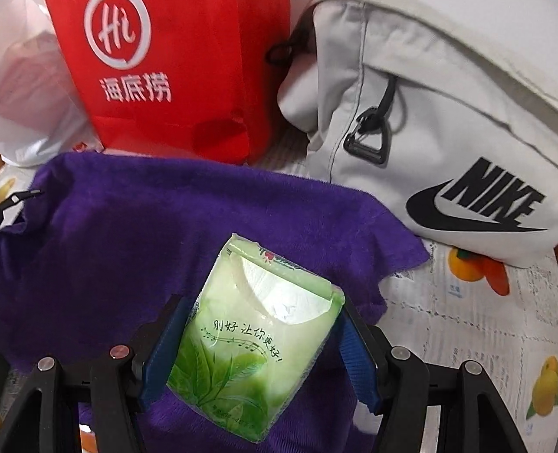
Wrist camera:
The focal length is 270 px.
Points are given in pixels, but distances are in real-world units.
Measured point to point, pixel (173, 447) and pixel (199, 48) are 0.26 meters apart.
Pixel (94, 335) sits 0.15 meters from the camera.
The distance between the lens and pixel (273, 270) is 0.10 meters.
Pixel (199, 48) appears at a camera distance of 0.16 meters.
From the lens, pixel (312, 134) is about 0.23 meters away.
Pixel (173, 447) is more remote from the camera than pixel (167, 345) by 0.02 meters.
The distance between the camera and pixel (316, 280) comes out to 0.09 meters.
